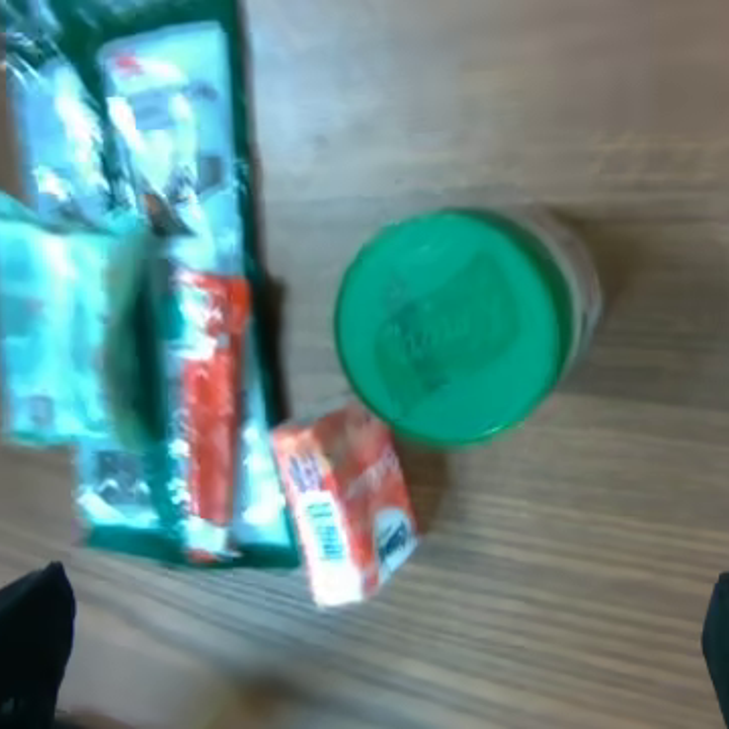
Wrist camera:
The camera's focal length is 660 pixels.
> Tell me the end-effector-frame translation to the flat green plastic packet at pixel (x=185, y=59).
[A] 9 centimetres to the right / 7 centimetres up / 23 centimetres forward
[B] 9 centimetres to the left / 7 centimetres up / 23 centimetres forward
[C] 9 centimetres to the left / 7 centimetres down / 23 centimetres forward
[D] 9 centimetres to the right / 7 centimetres down / 23 centimetres forward
[B] 9 centimetres to the left / 7 centimetres up / 23 centimetres forward
> What's the fingertip-to-target distance if the target is the red tube at pixel (x=211, y=385)?
[A] 45 centimetres
[B] 22 centimetres
[C] 94 centimetres
[B] 22 centimetres
> By how much should the gripper move forward to bring its tips level with the green lid at pixel (x=454, y=322)?
[A] 15 centimetres
[B] 9 centimetres
[B] 9 centimetres
> Does the green lid at pixel (x=454, y=322) appear on the right-hand side relative to the gripper?
[A] No
[B] Yes
[B] Yes
